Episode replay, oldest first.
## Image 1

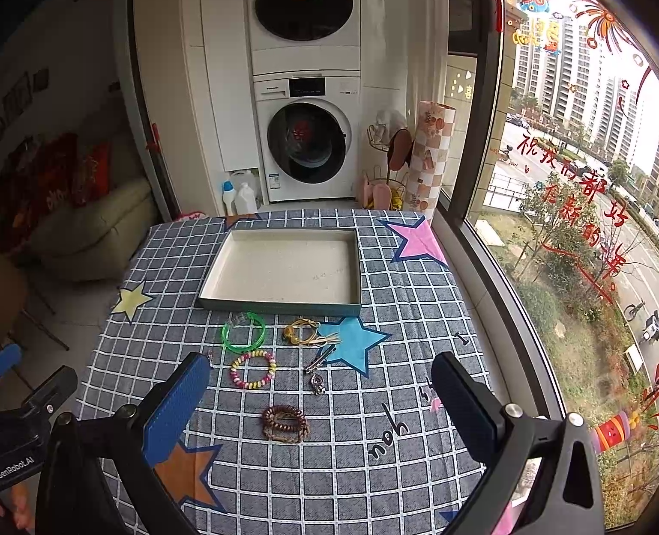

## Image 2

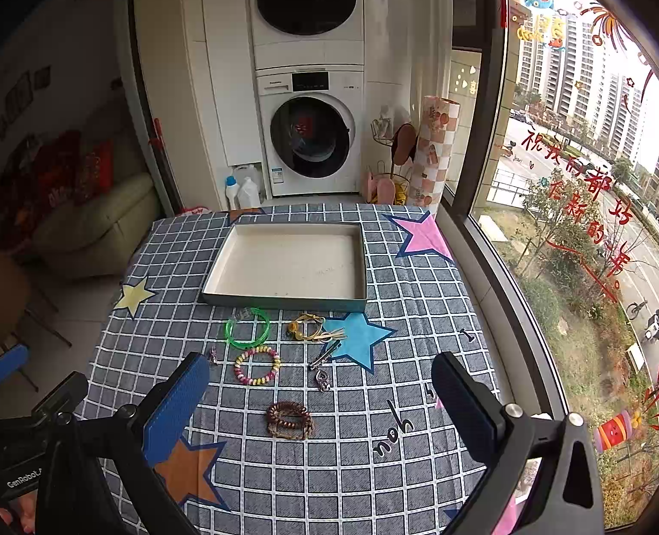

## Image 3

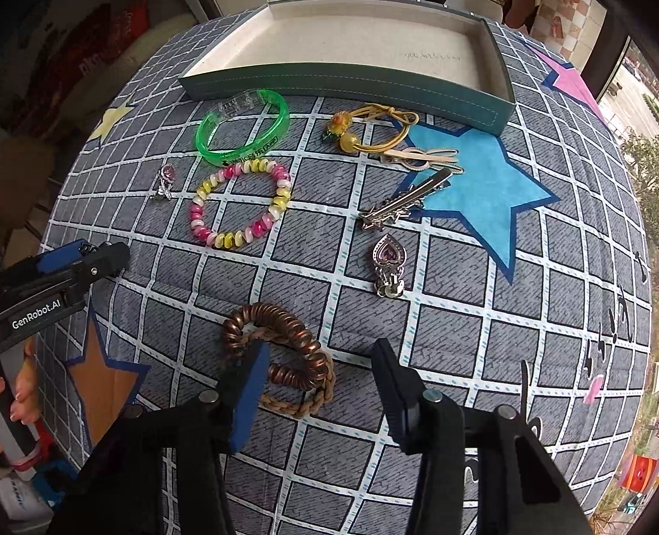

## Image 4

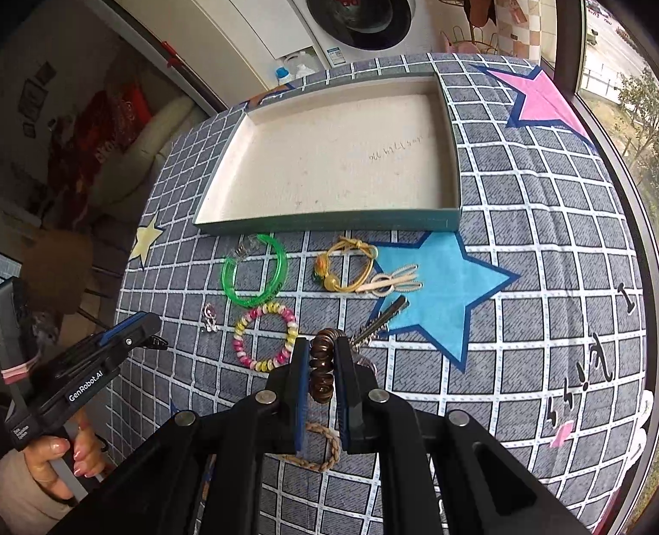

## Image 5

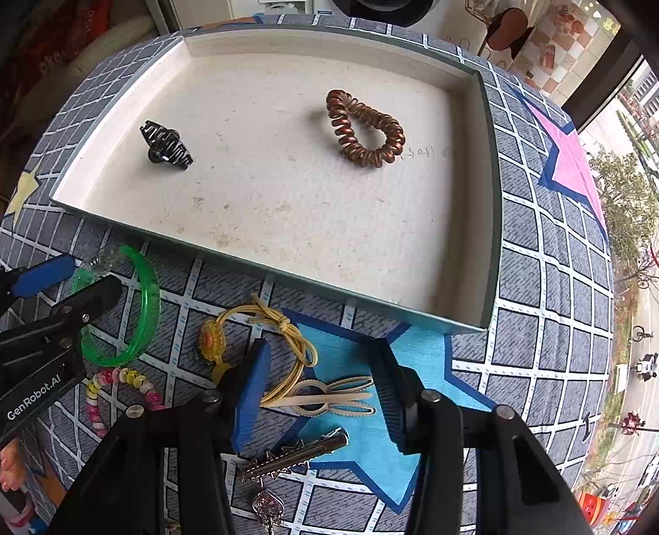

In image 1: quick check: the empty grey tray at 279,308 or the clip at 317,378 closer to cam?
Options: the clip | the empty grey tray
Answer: the clip
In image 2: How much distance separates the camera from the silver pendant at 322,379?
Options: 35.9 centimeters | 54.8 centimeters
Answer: 35.9 centimeters
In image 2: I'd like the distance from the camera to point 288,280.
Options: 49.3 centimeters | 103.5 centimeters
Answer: 49.3 centimeters
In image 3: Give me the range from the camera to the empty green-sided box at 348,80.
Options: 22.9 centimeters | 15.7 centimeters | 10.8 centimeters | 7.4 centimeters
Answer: 15.7 centimeters
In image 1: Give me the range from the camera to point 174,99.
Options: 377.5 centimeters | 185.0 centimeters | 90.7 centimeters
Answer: 90.7 centimeters
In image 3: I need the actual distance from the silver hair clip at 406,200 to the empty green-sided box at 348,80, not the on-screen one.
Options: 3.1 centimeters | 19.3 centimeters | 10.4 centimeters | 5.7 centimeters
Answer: 10.4 centimeters
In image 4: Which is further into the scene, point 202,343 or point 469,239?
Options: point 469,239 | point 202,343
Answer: point 202,343
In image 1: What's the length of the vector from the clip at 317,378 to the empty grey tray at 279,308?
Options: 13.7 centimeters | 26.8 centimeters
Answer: 13.7 centimeters
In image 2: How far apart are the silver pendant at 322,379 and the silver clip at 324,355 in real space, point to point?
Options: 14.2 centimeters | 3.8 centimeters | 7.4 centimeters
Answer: 3.8 centimeters
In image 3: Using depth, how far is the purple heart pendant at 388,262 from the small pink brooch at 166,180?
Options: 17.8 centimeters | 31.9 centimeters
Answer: 17.8 centimeters
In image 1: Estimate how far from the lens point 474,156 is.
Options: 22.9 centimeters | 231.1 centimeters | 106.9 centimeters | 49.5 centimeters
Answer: 106.9 centimeters
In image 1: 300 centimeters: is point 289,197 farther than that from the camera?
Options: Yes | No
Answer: No
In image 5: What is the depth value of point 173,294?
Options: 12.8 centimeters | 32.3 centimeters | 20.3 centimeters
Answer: 12.8 centimeters
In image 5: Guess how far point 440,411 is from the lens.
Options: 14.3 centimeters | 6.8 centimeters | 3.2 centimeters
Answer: 6.8 centimeters
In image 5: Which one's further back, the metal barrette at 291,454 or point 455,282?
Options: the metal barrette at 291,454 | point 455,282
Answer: point 455,282
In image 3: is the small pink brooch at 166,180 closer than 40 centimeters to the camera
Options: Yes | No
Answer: Yes
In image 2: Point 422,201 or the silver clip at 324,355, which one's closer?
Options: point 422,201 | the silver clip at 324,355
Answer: the silver clip at 324,355
